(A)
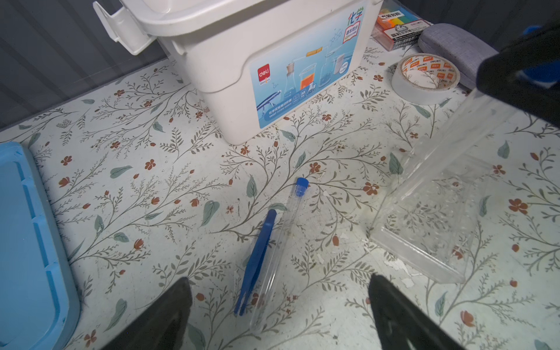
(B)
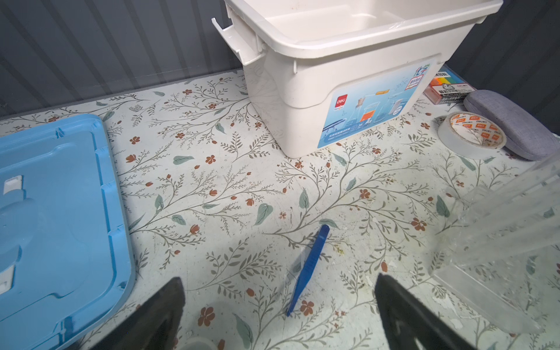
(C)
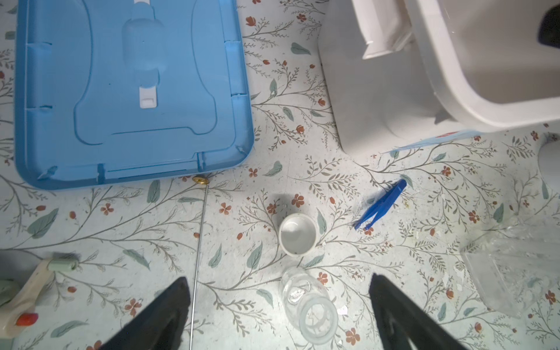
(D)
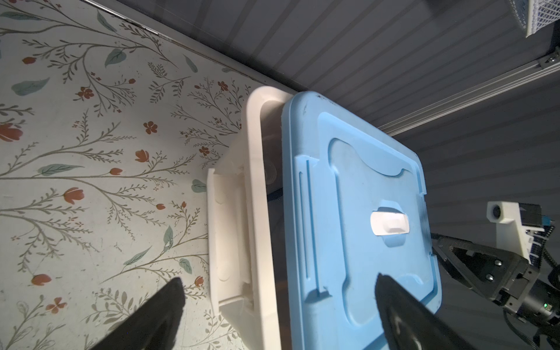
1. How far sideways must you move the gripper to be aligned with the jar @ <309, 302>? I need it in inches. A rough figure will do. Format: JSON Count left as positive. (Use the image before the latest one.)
{"left_in": -1}
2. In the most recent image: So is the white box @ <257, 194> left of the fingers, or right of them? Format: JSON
{"result": "left"}
